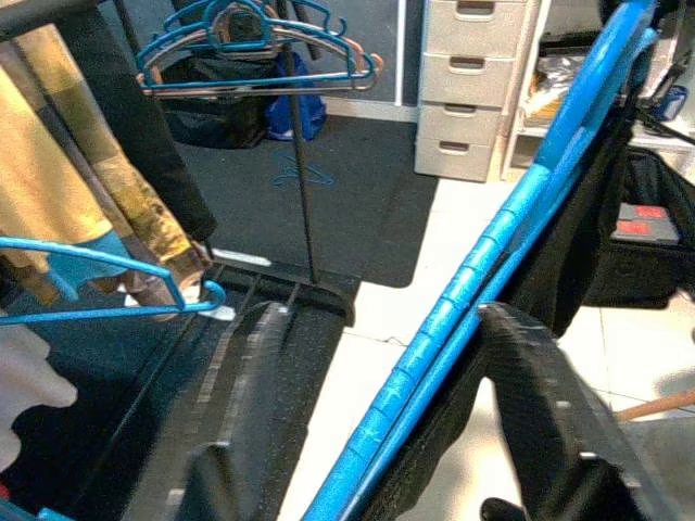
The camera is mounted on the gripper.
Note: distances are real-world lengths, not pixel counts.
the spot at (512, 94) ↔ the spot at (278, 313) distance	161.8 centimetres.
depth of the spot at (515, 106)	151.8 centimetres.
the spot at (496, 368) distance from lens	9.7 centimetres.
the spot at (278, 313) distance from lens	9.5 centimetres.
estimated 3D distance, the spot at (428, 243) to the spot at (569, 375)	138.1 centimetres.
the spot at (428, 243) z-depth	144.0 centimetres.
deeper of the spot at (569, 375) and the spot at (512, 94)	The spot at (512, 94).
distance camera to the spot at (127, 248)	43.1 centimetres.
